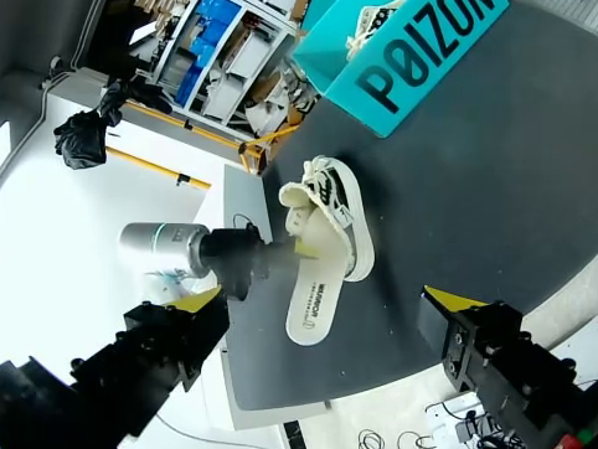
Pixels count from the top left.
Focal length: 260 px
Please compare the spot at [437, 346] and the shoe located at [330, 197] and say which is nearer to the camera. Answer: The spot at [437, 346], by the look of it.
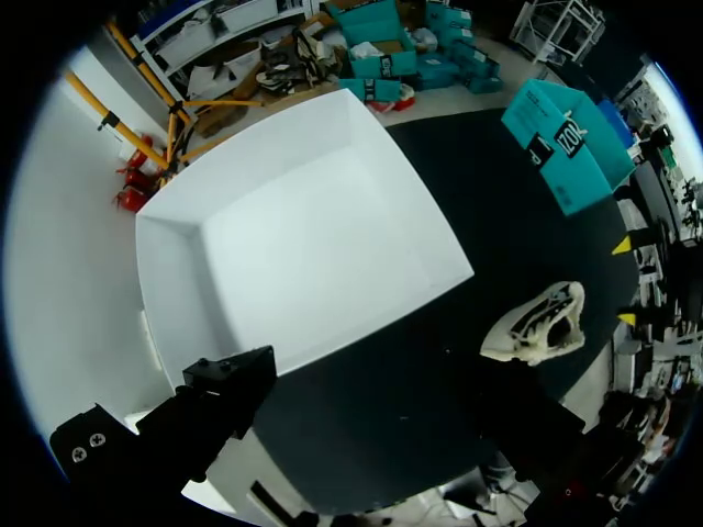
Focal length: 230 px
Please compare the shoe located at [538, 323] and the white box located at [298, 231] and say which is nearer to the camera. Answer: The shoe, by the look of it.
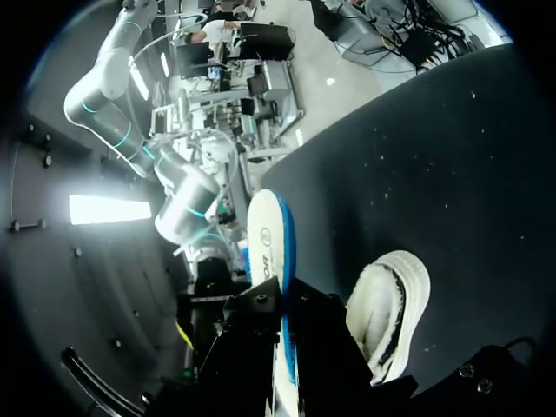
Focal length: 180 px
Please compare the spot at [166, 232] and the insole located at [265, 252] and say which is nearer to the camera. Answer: The insole located at [265, 252], by the look of it.
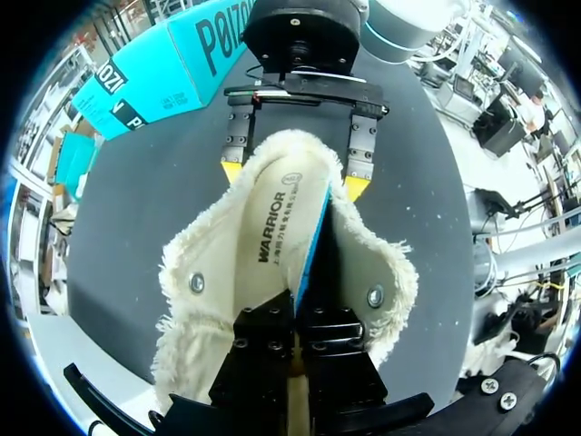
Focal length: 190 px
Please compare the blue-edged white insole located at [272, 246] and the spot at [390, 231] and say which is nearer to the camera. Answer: The blue-edged white insole located at [272, 246], by the look of it.
